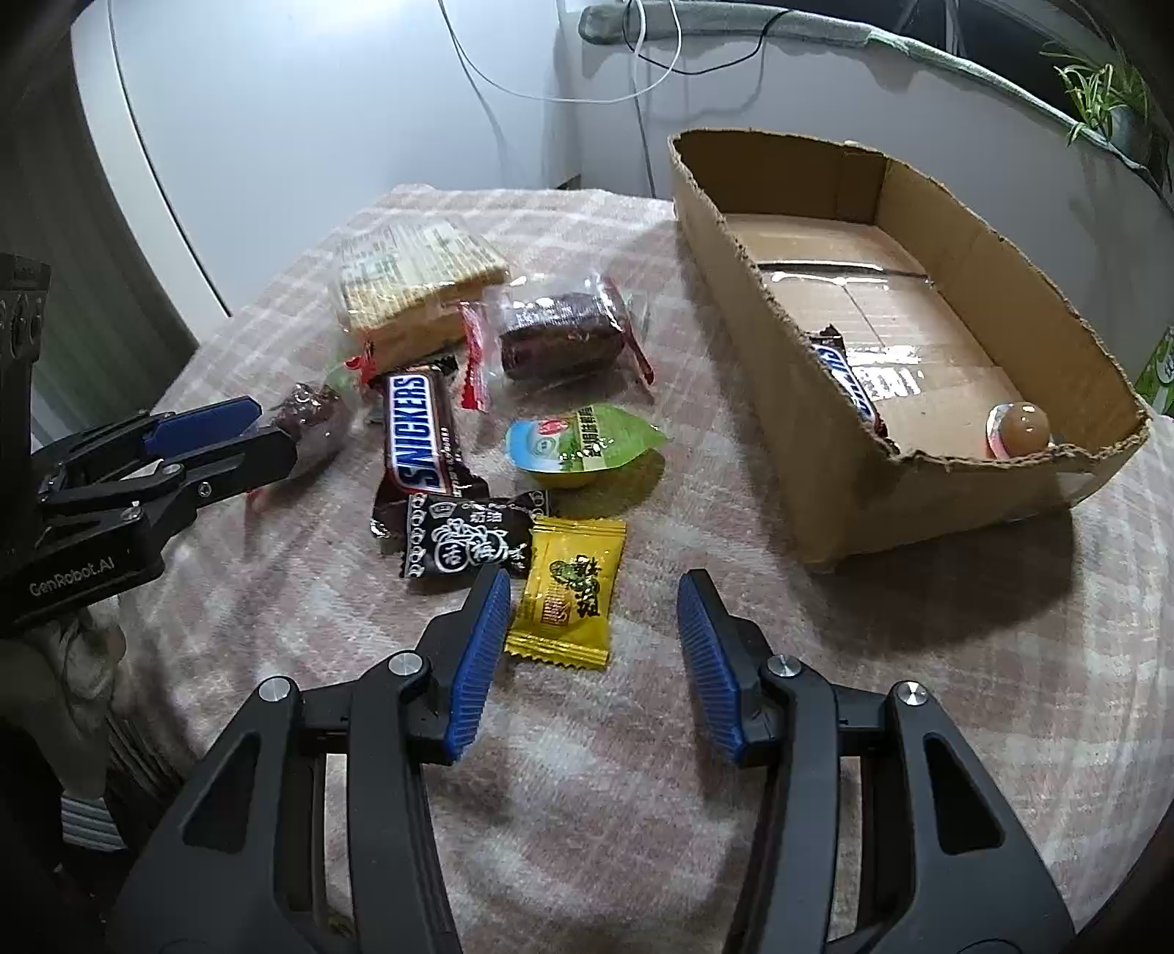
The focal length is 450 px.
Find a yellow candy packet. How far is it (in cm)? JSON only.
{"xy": [560, 624], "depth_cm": 11.5}
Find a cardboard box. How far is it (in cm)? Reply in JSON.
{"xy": [952, 326], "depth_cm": 18.0}
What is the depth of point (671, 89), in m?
0.49
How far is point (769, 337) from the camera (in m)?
0.12
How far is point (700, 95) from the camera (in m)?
0.48
